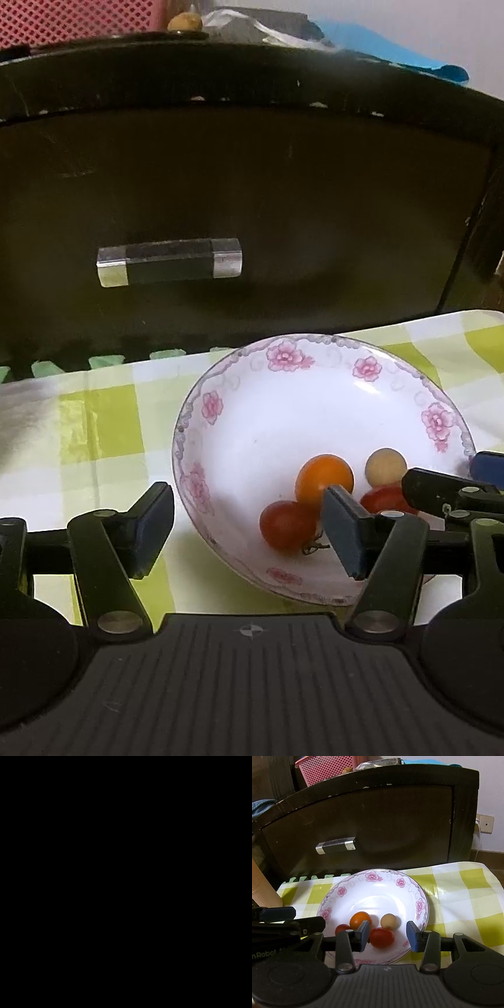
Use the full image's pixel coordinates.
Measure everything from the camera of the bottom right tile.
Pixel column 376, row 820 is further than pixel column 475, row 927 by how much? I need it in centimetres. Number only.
6.3

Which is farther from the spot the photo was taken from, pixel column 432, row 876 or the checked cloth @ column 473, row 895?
pixel column 432, row 876

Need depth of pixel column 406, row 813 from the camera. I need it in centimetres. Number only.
22.5

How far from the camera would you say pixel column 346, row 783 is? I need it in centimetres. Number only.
19.9

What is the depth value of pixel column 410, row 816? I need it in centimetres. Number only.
22.7

